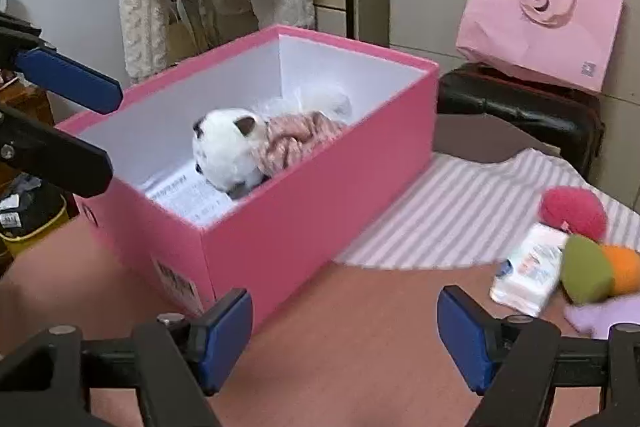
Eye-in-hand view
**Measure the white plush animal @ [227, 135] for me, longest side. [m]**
0.079

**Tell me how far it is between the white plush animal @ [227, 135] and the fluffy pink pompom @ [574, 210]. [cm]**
30.4

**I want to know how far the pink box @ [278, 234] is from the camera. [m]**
0.316

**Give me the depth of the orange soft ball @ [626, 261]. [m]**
0.331

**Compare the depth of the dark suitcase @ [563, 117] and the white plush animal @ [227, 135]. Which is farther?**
dark suitcase

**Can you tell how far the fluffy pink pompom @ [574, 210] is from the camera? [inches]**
15.1

